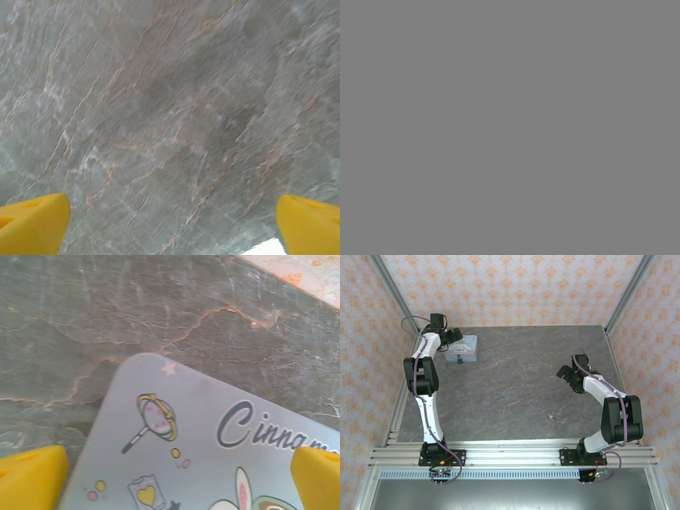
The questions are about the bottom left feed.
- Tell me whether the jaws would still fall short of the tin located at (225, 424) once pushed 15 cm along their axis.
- no
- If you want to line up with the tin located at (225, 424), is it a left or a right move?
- right
